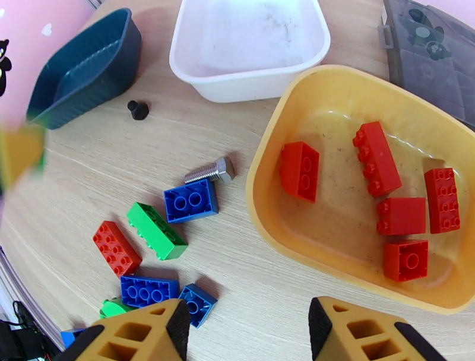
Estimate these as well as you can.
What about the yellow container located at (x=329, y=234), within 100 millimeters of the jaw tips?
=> No
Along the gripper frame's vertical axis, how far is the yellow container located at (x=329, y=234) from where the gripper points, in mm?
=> Down: 55 millimeters
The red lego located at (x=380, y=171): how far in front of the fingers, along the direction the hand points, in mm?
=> About 118 millimeters
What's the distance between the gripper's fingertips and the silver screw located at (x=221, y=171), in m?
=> About 0.155 meters
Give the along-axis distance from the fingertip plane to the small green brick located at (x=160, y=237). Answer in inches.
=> About 4.6 inches
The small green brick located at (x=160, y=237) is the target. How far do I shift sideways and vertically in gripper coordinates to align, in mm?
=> Left: 81 millimeters; down: 59 millimeters
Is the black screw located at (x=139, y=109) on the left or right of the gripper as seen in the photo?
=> Left
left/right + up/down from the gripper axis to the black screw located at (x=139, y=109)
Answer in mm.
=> Left: 132 millimeters; up: 43 millimeters
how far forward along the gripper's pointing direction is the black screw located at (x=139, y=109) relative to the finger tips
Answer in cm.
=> About 23.1 centimeters
